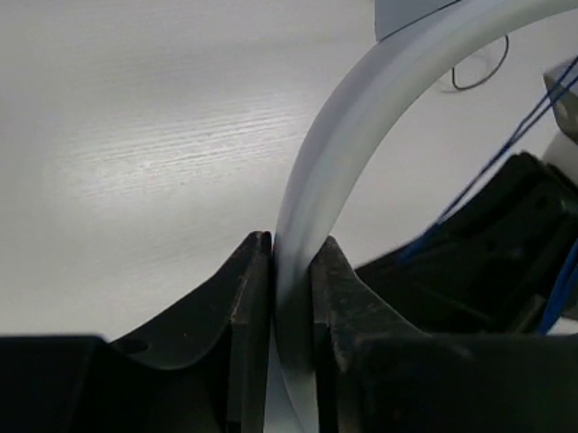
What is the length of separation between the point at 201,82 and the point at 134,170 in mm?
99

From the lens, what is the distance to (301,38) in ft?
1.706

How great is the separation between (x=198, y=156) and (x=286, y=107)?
9.8 centimetres

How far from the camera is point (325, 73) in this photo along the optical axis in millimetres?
523

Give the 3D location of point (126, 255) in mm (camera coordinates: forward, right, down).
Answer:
(422, -124, 29)

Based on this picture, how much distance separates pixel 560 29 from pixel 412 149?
1.036 ft

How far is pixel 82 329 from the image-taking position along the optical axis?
1.318ft

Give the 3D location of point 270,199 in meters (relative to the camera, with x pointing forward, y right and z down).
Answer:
(0.476, -0.015, -0.015)

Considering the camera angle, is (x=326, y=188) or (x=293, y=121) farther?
(x=293, y=121)

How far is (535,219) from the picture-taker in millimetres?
270

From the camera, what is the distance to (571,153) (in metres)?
0.281

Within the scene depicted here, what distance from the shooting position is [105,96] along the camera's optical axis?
437mm

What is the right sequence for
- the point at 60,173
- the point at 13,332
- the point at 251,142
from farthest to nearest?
1. the point at 251,142
2. the point at 60,173
3. the point at 13,332

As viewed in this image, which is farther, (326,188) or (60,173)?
(60,173)

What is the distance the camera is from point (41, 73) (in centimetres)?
42.1

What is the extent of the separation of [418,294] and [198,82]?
28.1cm

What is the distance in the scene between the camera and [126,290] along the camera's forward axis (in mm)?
417

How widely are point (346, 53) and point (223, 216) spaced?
0.214 meters

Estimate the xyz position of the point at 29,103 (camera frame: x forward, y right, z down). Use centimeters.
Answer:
(41.5, -19.6, -8.6)

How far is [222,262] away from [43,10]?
0.246 m

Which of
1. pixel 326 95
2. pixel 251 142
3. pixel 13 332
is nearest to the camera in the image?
pixel 13 332

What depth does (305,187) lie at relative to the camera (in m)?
0.121

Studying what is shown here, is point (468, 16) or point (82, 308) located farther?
point (82, 308)
